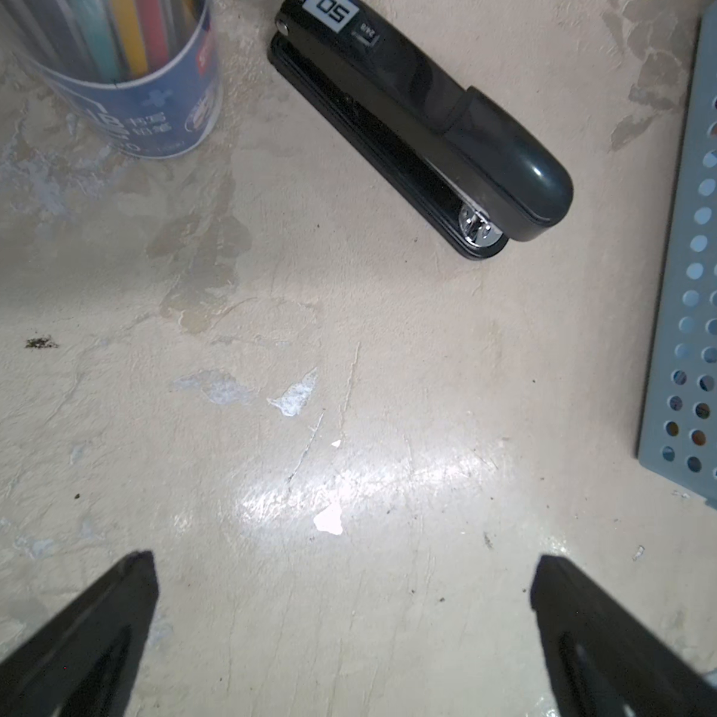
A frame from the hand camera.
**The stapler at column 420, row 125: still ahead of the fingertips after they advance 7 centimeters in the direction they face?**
yep

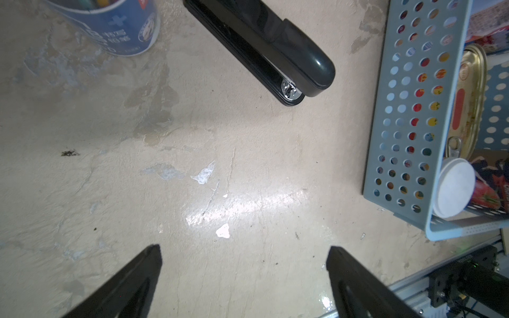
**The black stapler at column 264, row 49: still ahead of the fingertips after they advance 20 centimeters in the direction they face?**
nope

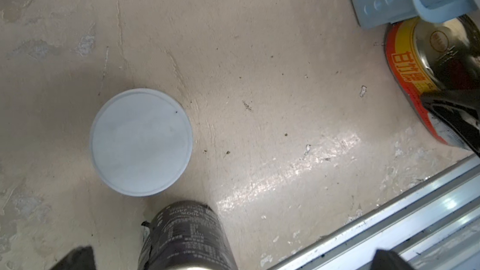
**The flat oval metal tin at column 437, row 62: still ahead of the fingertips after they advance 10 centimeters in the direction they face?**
yep

